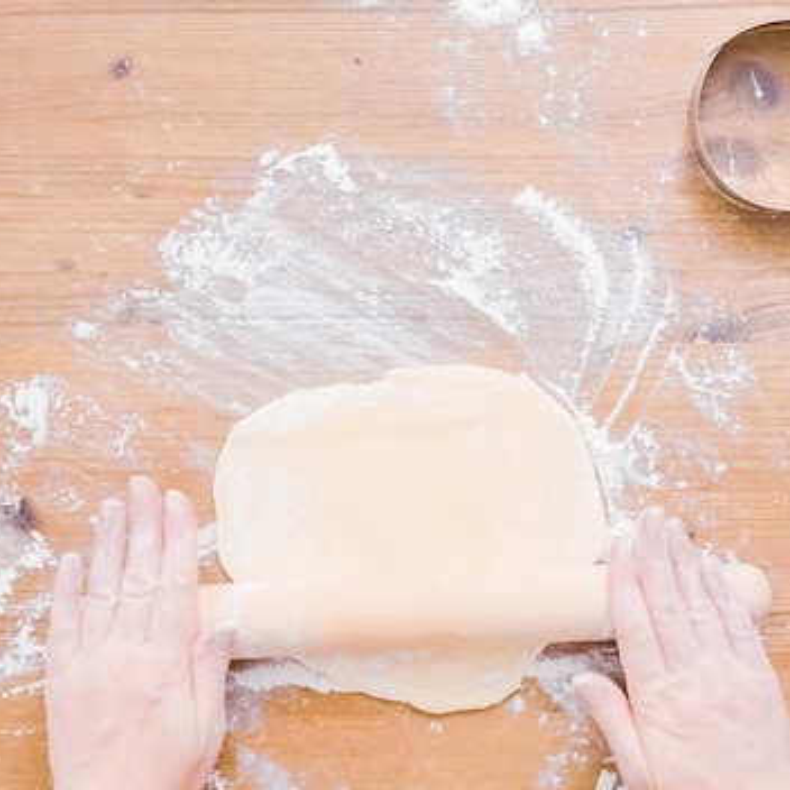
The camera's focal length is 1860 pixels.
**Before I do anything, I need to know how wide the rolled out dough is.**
Roughly 0.21 m.

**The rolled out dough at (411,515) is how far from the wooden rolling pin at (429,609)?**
Roughly 0.06 m.

